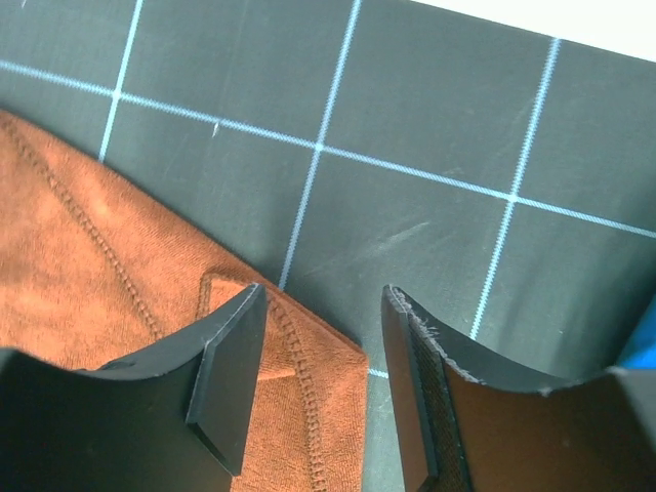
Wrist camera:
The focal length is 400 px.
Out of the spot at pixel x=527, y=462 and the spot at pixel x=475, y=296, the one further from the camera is the spot at pixel x=475, y=296.
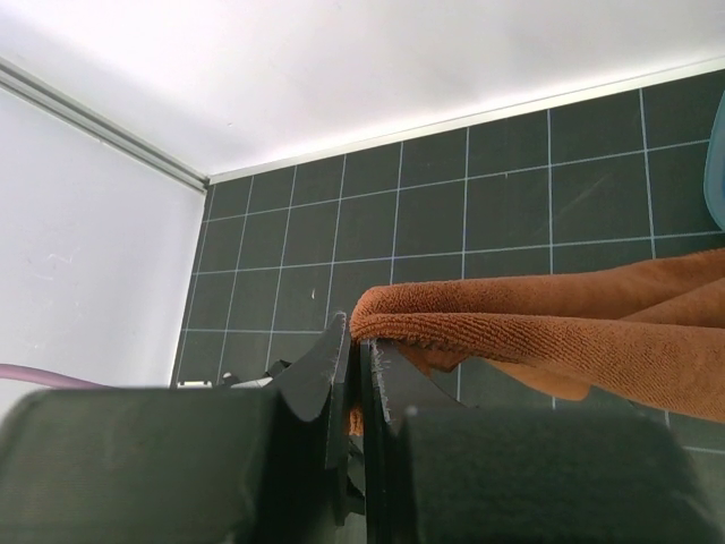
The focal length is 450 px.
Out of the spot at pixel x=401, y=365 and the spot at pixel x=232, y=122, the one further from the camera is the spot at pixel x=232, y=122.
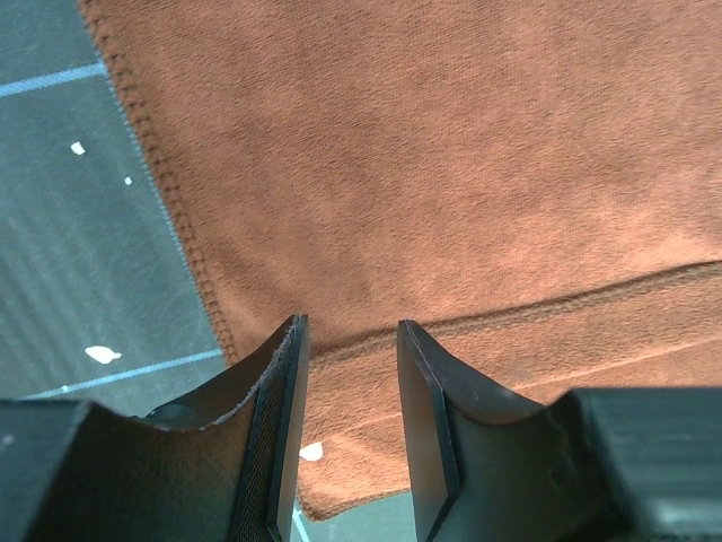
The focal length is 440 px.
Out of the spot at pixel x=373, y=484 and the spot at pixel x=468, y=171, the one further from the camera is the spot at pixel x=373, y=484.
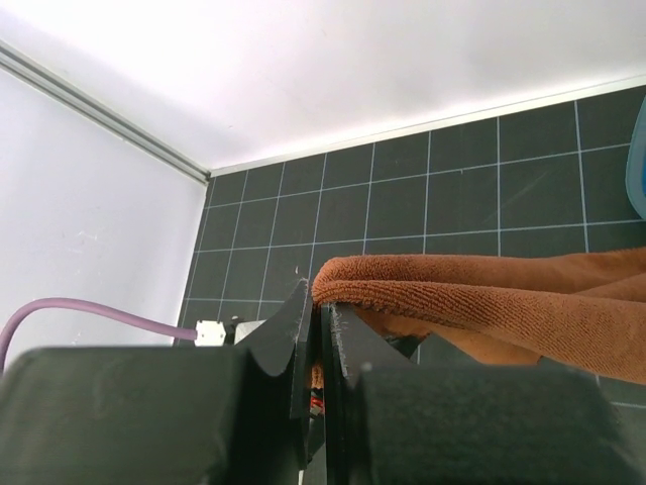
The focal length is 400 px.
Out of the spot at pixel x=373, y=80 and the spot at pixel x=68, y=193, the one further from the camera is the spot at pixel x=68, y=193.
